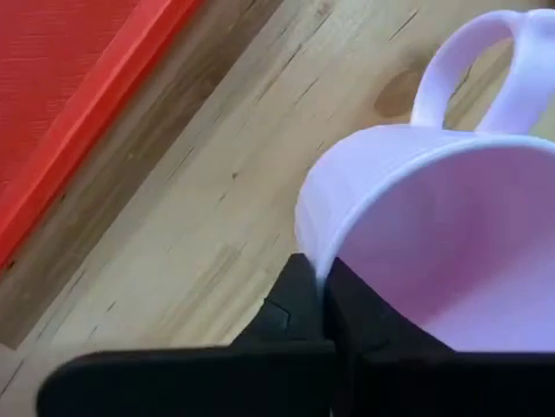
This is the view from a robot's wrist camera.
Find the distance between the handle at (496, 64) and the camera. ~17.0 centimetres.
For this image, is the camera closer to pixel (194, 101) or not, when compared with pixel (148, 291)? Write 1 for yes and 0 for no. 1
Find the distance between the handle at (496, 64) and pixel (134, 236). ~19.0 centimetres.
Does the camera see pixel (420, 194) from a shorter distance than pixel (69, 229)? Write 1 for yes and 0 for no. 1
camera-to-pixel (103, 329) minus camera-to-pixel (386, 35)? ~3.5 centimetres.
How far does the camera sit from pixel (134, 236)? ~18.5 centimetres.
